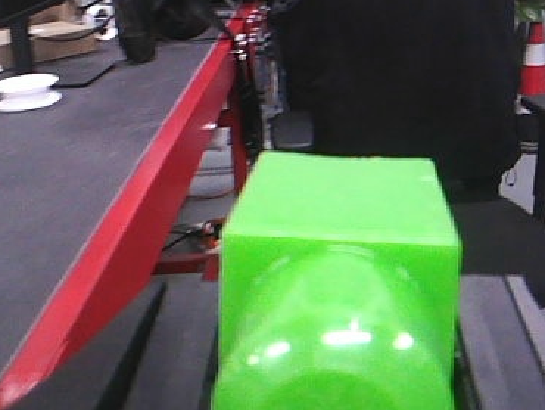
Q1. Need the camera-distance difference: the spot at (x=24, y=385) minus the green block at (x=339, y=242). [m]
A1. 0.51m

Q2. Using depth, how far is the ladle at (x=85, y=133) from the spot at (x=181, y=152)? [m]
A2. There isn't a ladle in this view.

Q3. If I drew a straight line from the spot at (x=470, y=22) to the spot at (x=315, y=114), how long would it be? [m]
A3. 0.41m

